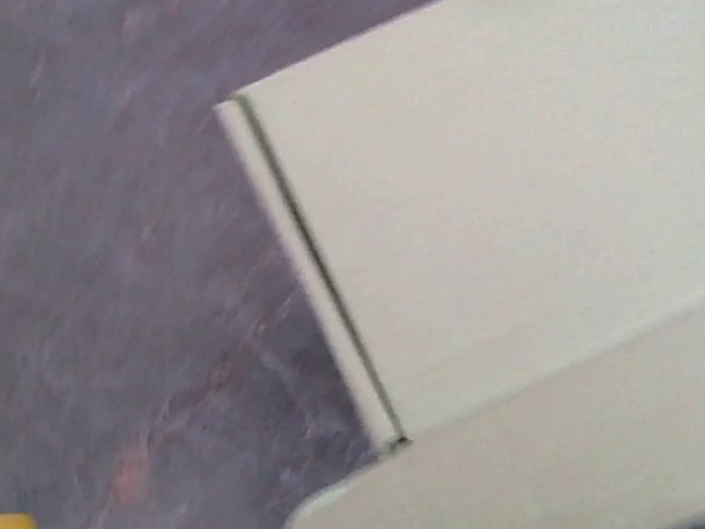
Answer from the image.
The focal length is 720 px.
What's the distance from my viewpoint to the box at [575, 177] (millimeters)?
172 mm.

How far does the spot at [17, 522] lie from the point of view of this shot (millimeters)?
92 mm.

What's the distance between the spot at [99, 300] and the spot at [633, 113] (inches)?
7.6 in.

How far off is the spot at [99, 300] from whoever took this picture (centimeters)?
26.6 cm.

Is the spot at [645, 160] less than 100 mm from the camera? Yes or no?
No.

